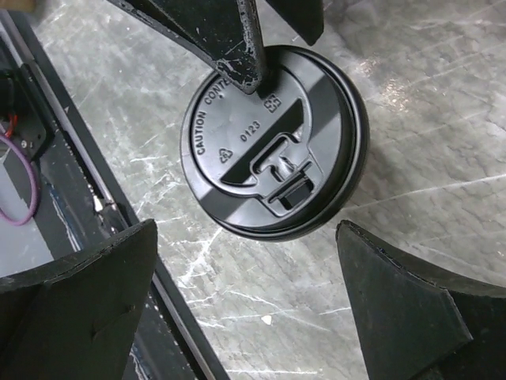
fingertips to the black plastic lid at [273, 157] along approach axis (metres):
0.012
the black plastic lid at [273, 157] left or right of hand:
right
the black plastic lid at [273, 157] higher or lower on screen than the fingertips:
higher
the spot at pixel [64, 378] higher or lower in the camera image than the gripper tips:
lower
